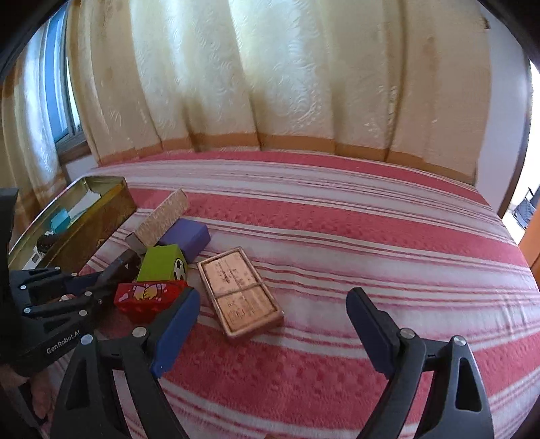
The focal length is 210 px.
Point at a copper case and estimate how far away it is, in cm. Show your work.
Pixel: (238, 291)
Endpoints: (212, 305), (263, 281)
Size in pixels = √((263 − 212)² + (305 − 281)²) = 56 px
True size ≈ 4.1 cm
Depth = focal length × true size / size in pixels = 210 × 4.1 / 56 = 15.4 cm
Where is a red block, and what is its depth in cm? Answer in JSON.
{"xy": [149, 296], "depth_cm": 12.3}
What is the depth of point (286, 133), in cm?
37.1
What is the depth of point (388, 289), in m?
0.15
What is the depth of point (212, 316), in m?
0.15
